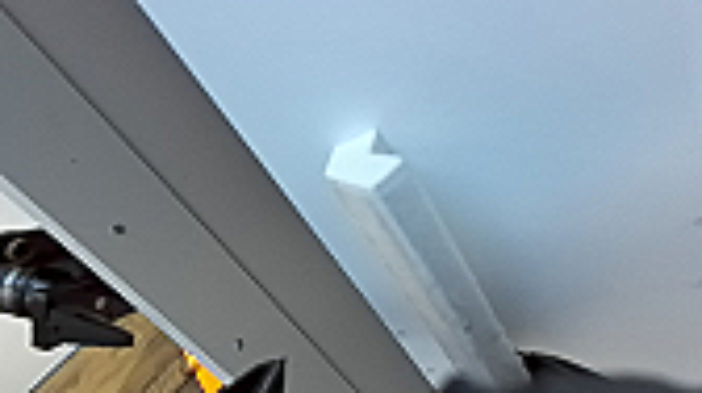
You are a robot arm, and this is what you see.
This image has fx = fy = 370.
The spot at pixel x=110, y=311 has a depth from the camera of 32.7 cm.
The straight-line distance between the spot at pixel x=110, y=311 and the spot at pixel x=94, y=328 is 3.4 cm.
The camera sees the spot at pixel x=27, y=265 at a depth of 31.4 cm.
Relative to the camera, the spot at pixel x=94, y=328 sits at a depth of 29.4 cm.
